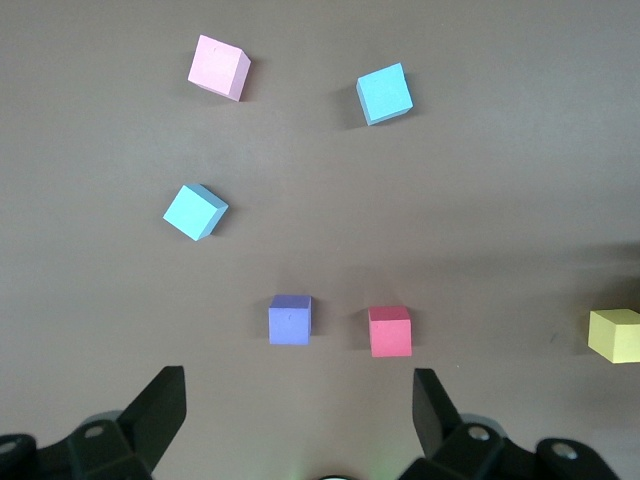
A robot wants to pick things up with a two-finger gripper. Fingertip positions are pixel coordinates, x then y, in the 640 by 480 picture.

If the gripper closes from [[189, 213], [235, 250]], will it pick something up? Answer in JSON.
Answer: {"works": false, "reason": "finger_hits_object"}

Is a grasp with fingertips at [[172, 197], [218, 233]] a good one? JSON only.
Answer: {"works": true}

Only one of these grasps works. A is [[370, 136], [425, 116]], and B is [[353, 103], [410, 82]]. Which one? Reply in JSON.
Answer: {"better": "B", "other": "slips"}

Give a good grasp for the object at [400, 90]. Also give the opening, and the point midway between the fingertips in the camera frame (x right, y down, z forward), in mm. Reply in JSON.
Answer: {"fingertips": [[356, 106], [410, 87]], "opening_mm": 80, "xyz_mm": [85, -210, 549]}

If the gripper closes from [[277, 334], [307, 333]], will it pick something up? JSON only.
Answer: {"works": false, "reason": "too_narrow"}

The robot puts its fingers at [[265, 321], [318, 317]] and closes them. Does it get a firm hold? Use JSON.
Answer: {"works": true}

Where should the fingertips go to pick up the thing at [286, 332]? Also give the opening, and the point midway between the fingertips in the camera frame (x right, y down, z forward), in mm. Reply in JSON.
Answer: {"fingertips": [[266, 317], [317, 318]], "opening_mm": 81, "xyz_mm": [-50, 119, 623]}

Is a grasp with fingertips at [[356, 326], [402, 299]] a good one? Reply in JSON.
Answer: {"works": false, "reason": "slips"}

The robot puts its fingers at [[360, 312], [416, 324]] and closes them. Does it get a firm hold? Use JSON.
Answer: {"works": true}

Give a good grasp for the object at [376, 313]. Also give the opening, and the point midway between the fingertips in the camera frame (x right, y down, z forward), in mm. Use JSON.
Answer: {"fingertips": [[362, 331], [413, 328]], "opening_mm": 81, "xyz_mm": [104, 136, 616]}

